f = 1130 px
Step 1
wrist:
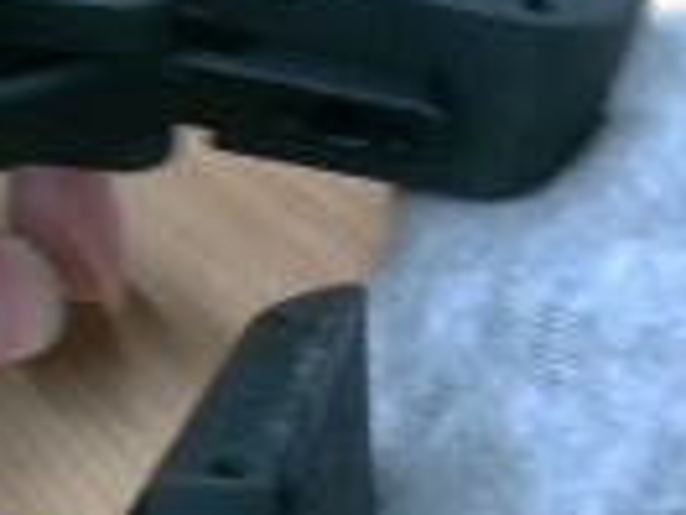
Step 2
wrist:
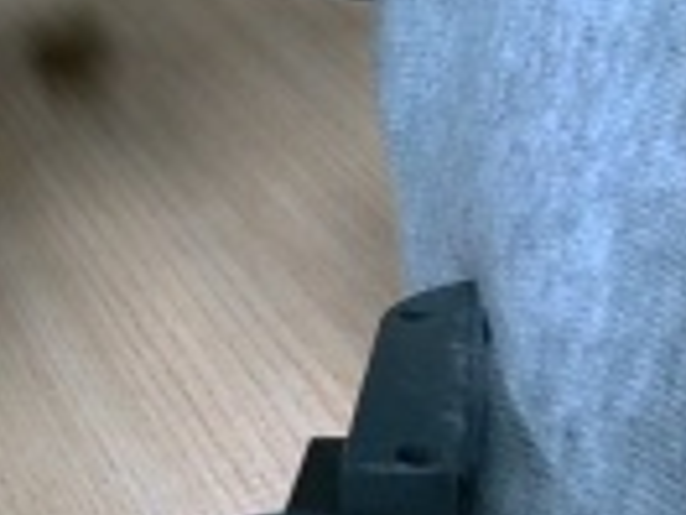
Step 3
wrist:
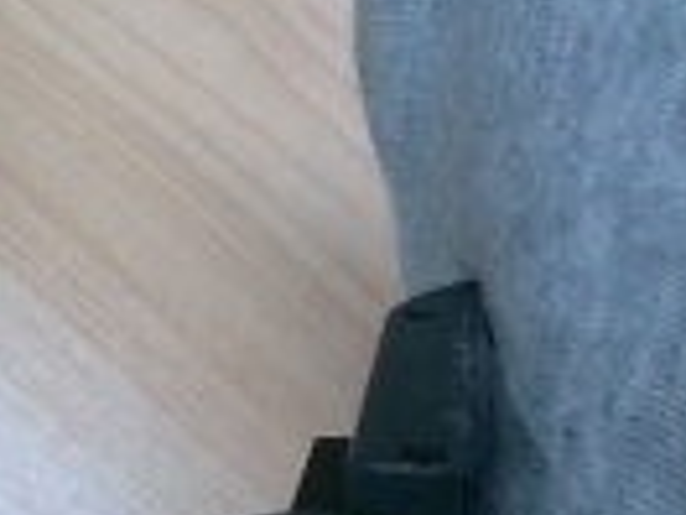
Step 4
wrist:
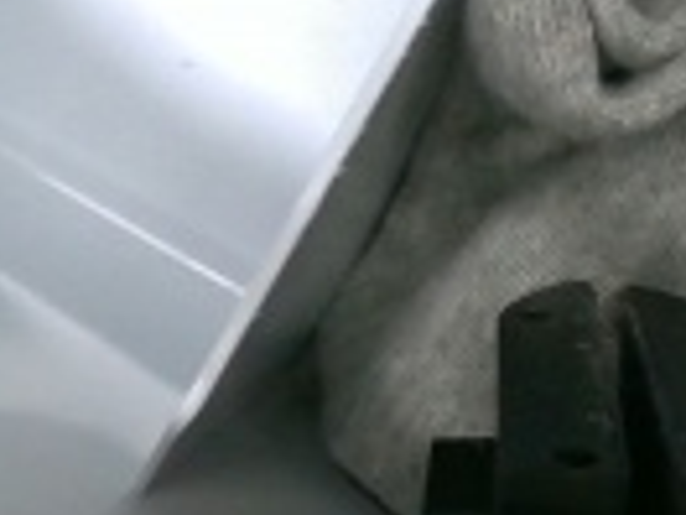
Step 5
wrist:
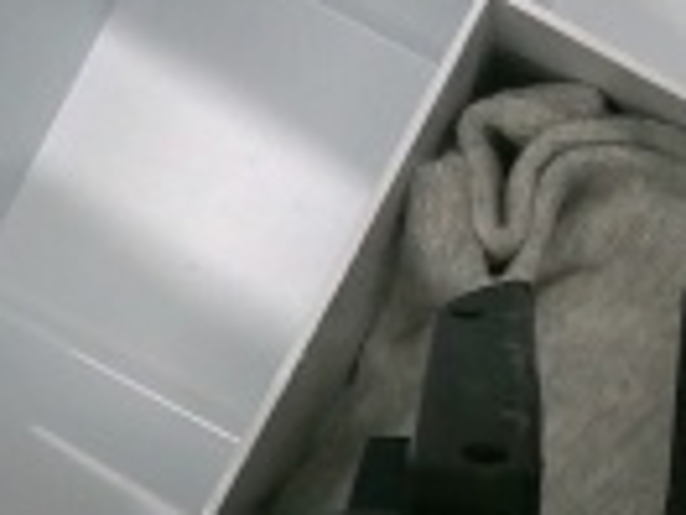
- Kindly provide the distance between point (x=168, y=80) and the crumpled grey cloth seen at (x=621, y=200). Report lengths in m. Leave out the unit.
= 0.083
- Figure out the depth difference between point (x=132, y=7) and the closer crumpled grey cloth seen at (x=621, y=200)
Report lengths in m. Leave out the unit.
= 0.054
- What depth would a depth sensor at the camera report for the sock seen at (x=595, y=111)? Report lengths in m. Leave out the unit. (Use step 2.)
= 0.079
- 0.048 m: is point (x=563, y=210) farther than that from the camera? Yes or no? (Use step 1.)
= Yes.
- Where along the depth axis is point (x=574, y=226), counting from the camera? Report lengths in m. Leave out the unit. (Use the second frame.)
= 0.078
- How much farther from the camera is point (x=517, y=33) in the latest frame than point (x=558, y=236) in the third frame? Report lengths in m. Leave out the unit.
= 0.052
